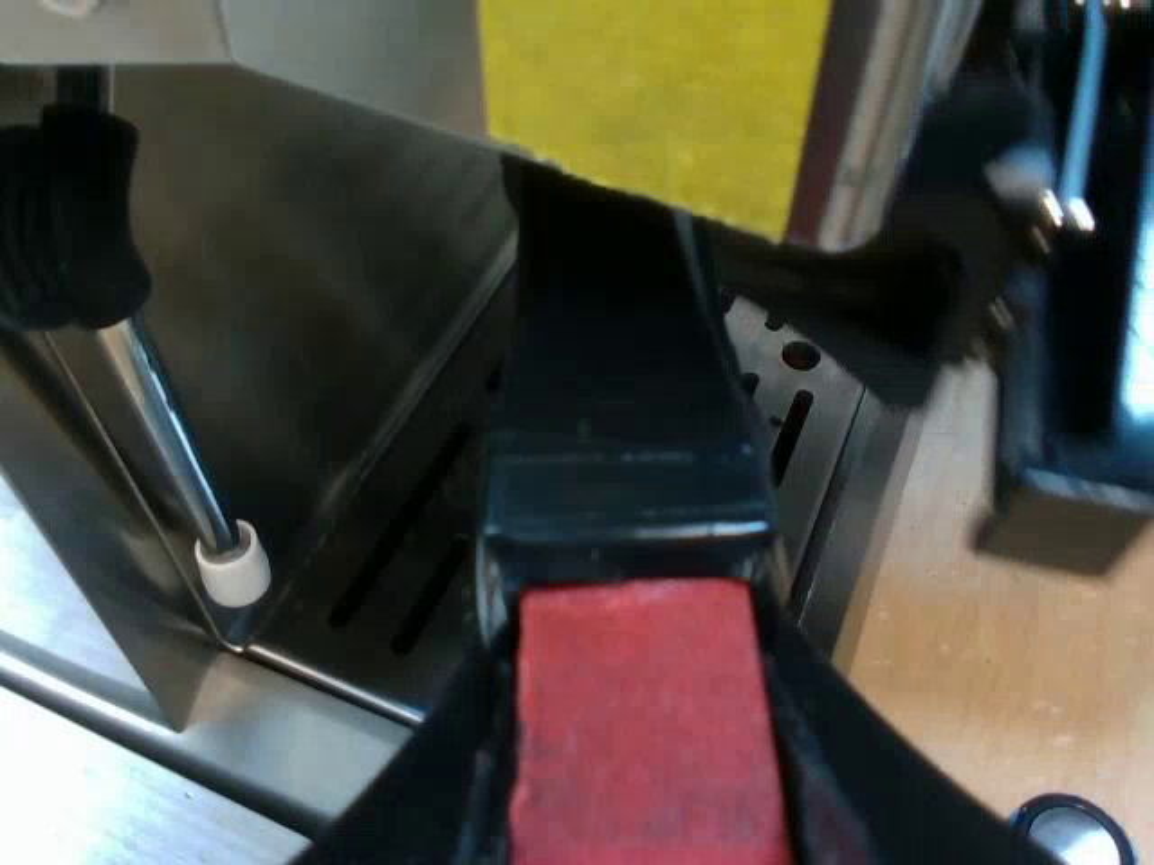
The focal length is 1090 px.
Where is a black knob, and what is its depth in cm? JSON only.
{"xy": [64, 208], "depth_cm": 14.4}
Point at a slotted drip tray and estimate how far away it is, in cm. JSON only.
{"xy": [415, 577], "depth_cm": 25.7}
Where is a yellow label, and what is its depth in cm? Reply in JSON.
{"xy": [659, 91], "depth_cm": 8.1}
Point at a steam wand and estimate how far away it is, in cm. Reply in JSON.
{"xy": [181, 469], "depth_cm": 19.4}
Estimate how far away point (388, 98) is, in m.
0.096
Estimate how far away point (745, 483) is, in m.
0.091
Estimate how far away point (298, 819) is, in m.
0.227
